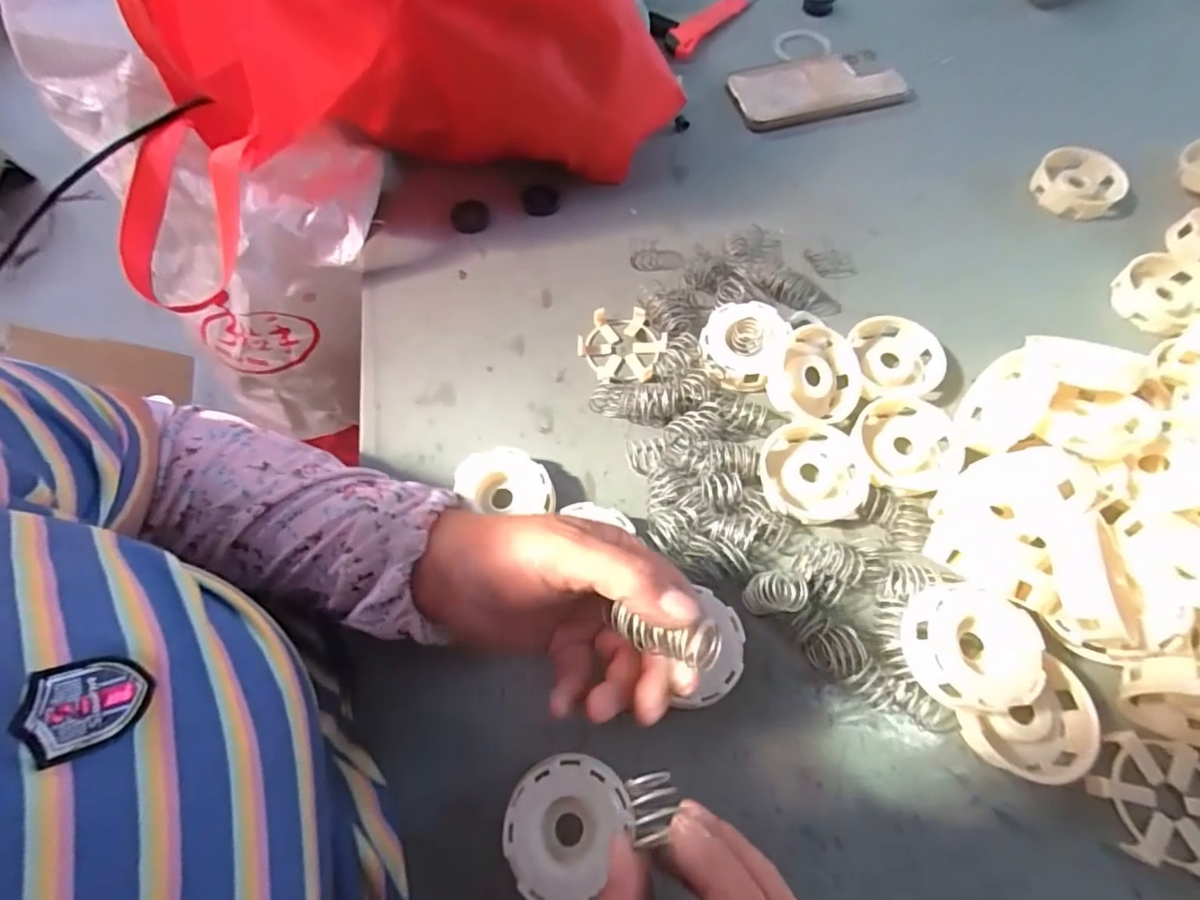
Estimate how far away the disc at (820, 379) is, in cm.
39.5
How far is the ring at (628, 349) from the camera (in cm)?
42.5
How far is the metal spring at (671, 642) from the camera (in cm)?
25.1
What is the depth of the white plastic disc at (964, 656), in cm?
30.2
